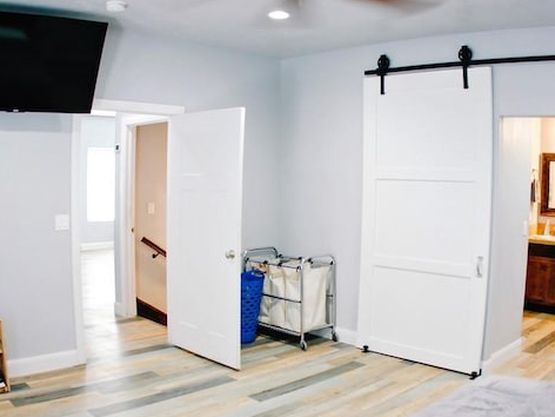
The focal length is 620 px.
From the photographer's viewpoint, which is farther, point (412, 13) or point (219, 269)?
point (219, 269)

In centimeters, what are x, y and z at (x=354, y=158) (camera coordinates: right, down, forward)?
(67, -43, 538)

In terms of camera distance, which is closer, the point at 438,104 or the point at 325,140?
the point at 438,104

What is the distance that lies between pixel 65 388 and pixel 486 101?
143 inches

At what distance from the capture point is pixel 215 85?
5.50 meters

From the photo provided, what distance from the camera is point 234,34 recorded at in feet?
16.0

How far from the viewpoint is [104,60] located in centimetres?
481

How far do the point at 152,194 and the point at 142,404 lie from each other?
9.19 ft

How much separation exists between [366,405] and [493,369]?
133cm

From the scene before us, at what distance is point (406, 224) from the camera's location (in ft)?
16.3

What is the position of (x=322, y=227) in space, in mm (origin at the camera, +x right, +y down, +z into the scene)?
(416, 178, 5664)

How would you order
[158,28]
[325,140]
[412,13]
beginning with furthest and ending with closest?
[325,140], [158,28], [412,13]

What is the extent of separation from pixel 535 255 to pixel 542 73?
296 cm

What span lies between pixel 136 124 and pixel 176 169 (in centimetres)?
94

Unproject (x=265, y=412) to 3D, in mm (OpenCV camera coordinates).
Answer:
(-79, 1306, 3932)

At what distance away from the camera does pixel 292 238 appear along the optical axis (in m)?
5.93

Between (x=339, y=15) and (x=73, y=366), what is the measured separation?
3221 millimetres

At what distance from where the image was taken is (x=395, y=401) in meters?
4.12

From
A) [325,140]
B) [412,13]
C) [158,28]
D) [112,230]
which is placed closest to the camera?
[412,13]

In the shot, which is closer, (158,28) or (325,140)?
(158,28)

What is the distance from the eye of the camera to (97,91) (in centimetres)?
479

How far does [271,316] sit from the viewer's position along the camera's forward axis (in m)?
5.61

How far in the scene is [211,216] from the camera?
4933 millimetres
